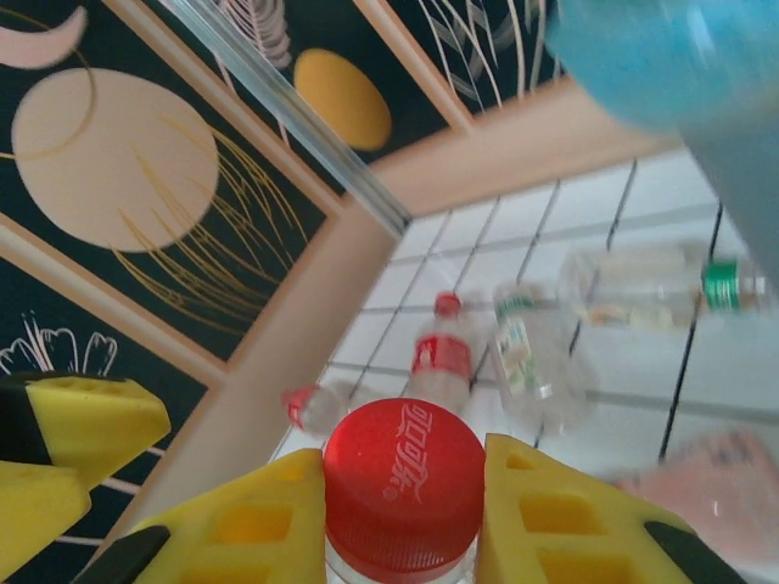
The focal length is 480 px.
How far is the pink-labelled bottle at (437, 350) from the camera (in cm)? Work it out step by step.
Physical span ≈ 5.8 cm
Edge pixels: (415, 347), (470, 355)
Span in the image = sqrt((470 - 415)^2 + (355 - 347)^2) = 56 px
Distance = focal length * physical span / span in the image = 480 * 5.8 / 56 = 49.7 cm
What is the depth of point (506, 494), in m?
0.070
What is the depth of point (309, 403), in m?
0.595
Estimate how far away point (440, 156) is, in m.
0.755
